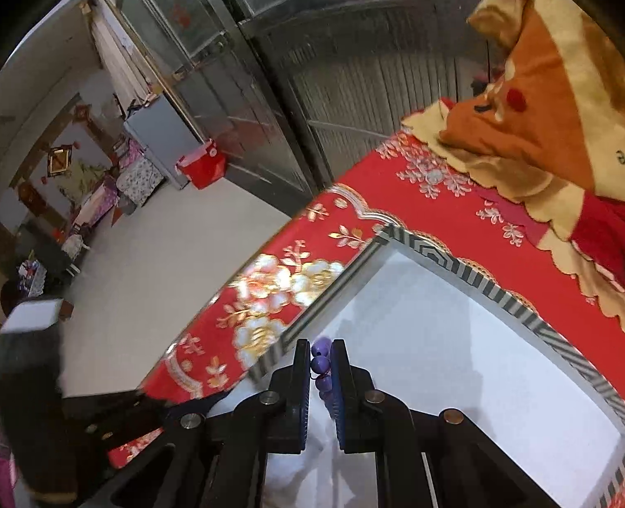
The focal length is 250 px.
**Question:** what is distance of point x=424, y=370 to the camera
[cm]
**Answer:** 16.0 cm

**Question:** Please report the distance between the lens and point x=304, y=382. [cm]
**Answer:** 8.5 cm

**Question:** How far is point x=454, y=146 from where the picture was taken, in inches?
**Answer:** 10.7 in

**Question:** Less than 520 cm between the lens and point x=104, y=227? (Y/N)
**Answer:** Y

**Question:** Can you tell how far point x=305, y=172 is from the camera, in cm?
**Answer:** 119.6 cm

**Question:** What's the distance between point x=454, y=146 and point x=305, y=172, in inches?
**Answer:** 38.7 in

